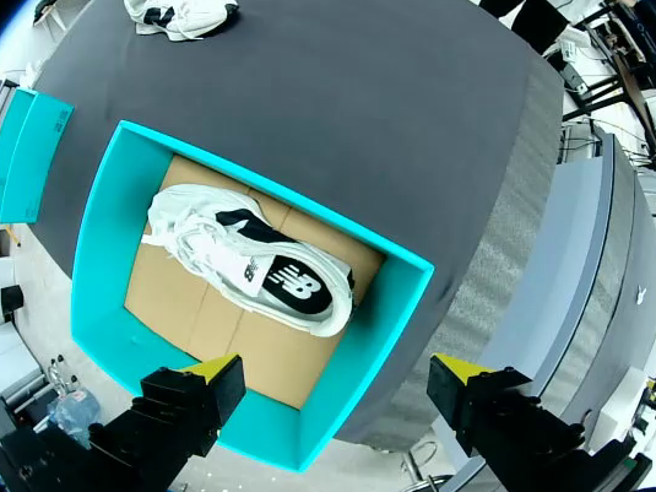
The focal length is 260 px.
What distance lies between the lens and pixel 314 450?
0.230 meters

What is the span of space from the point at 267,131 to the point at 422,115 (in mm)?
233

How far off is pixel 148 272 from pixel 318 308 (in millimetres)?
281

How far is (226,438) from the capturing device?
23.7cm

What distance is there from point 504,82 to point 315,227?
471mm

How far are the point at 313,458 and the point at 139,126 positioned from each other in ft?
1.375

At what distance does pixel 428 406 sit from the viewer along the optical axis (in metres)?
0.381

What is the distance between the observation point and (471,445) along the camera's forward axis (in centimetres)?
5.7

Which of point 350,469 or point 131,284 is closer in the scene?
point 131,284

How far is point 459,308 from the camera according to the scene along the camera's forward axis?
36.9cm

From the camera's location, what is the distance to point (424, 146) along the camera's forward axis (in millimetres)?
349

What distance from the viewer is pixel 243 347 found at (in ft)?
1.155

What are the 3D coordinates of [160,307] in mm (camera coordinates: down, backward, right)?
(94, -345, -271)

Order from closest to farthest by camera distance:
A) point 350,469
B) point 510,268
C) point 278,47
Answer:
point 278,47
point 510,268
point 350,469

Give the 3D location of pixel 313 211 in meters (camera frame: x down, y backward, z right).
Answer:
(-0.028, -0.214, -0.012)

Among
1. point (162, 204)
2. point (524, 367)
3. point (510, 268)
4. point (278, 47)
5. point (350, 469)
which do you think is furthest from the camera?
point (350, 469)

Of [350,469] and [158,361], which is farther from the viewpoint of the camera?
[350,469]

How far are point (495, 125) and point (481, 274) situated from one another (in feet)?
0.869

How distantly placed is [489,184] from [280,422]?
1.627 feet

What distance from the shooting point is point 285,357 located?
356mm

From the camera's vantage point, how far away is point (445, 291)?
1.194ft

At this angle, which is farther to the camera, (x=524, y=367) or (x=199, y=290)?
(x=524, y=367)

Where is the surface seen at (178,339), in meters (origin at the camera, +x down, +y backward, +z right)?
(0.146, -0.348, -0.242)
